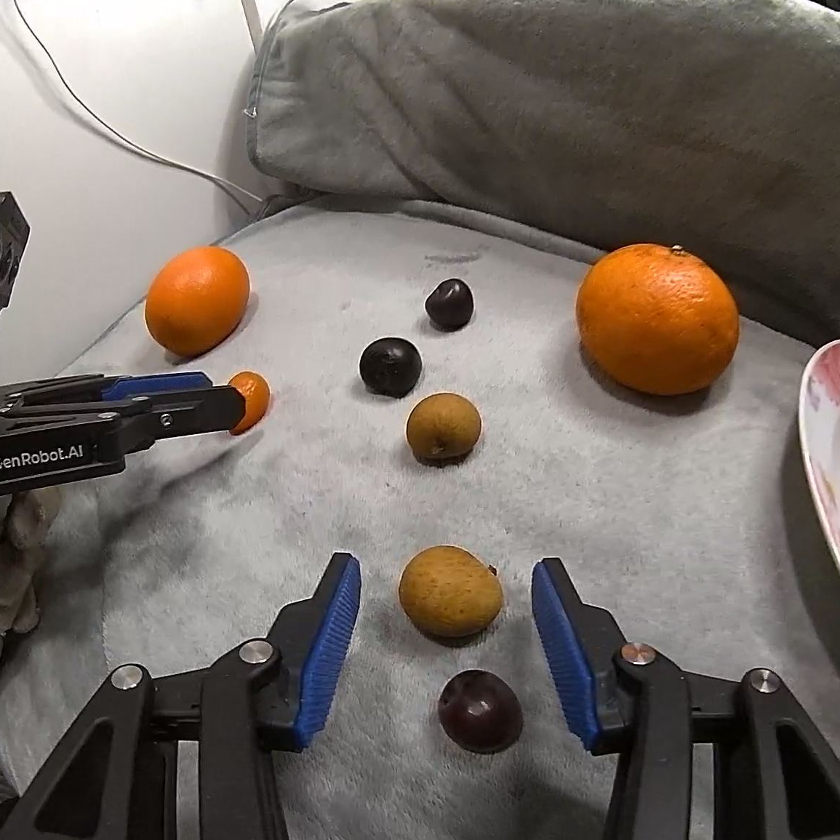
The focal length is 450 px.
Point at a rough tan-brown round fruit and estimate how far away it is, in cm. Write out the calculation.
Position in the image: (448, 593)
Edges: (406, 565), (490, 622)
Apparent size = √((490 − 406)² + (622 − 565)²) = 102 px
True size ≈ 2.9 cm
Distance = focal length × true size / apparent size = 450 × 2.9 / 102 = 12.8 cm
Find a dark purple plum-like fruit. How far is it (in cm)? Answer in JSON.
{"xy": [481, 714], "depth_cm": 9.9}
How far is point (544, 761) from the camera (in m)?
0.101
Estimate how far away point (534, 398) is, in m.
0.185
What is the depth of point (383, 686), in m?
0.121
